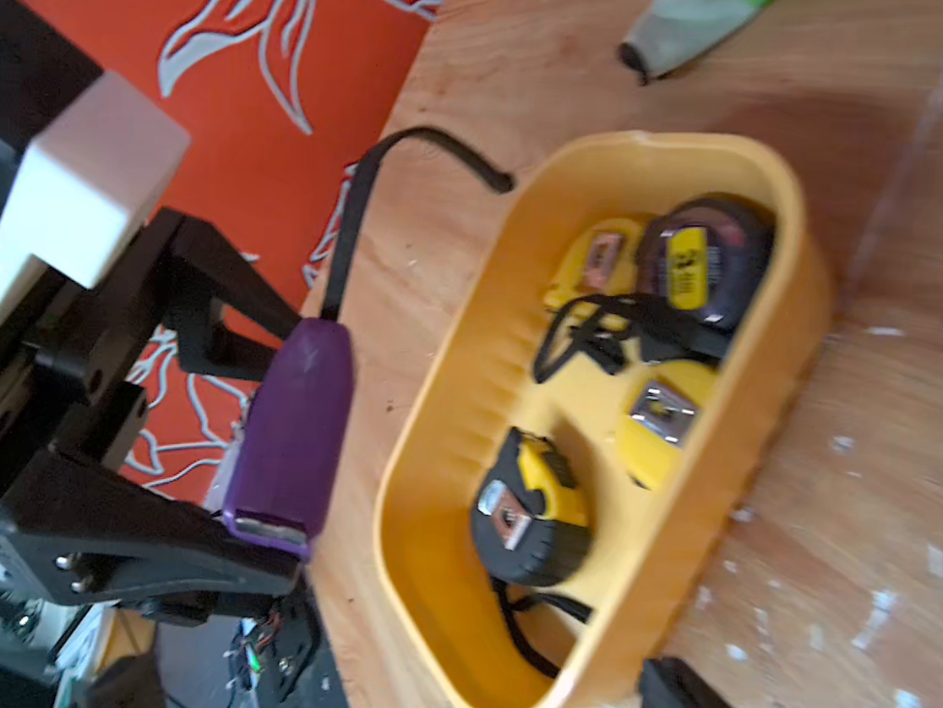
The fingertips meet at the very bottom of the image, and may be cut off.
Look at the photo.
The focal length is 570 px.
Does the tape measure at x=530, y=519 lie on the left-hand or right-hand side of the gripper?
right
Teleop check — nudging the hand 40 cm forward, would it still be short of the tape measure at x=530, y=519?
No.
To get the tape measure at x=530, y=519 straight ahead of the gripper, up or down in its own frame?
Down.
